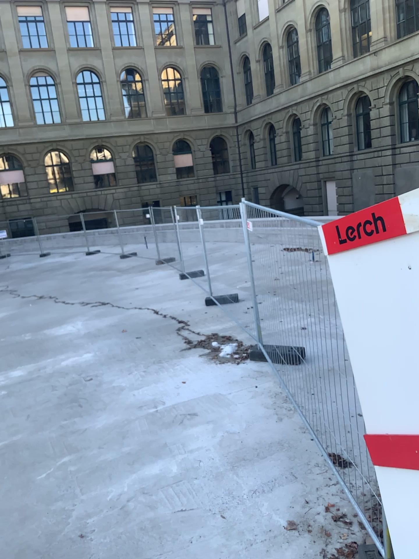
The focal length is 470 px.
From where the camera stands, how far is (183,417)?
4.58m

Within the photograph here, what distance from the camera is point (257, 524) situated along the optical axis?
125 inches

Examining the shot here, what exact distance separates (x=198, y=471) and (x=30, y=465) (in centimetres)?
153

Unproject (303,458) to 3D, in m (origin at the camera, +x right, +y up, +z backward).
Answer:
(0.77, -1.50, -3.79)

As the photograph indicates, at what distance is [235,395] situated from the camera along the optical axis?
489 centimetres

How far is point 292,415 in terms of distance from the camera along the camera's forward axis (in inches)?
175

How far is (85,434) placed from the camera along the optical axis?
449cm

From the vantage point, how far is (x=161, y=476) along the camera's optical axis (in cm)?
374

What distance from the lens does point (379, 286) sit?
1.98 meters

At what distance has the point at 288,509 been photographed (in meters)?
3.27

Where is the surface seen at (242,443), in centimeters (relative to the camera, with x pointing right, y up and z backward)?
(29, -148, -406)

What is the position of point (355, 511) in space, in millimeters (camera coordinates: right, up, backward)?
(994, -1603, -3150)

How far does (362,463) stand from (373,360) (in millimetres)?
2007

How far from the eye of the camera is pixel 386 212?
1.87 meters

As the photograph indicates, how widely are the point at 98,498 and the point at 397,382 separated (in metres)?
2.61
